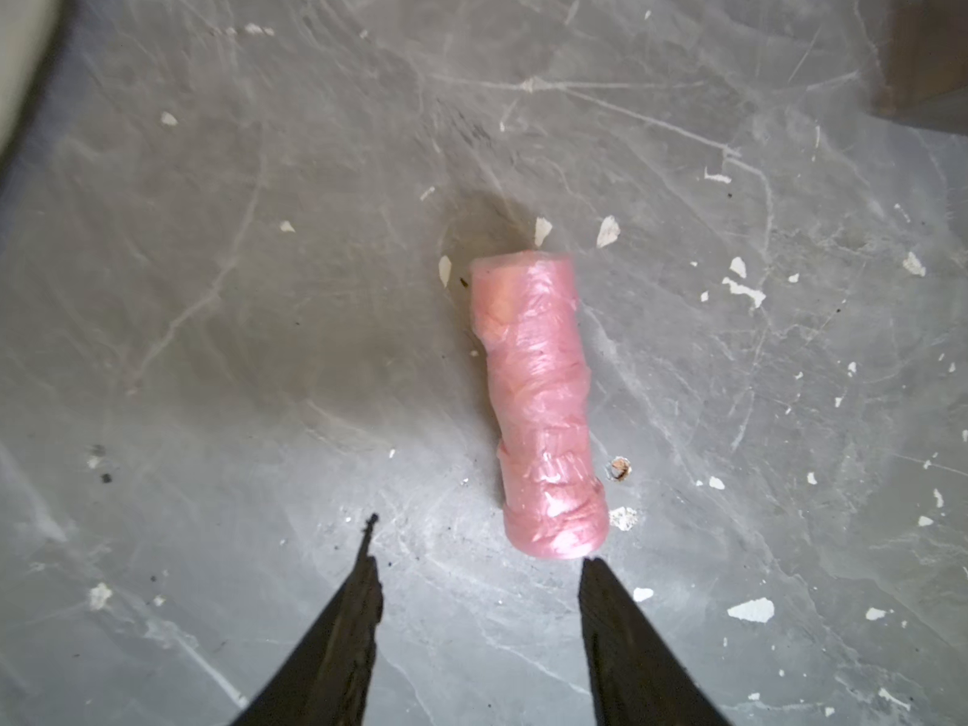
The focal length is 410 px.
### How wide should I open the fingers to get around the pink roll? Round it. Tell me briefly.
The pink roll has a width of 0.03 m.

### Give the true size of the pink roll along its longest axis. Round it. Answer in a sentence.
In the real world, the longest dimension of the pink roll is about 0.10 m.

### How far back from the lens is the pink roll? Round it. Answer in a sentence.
The image puts the pink roll at a depth of 0.13 m.

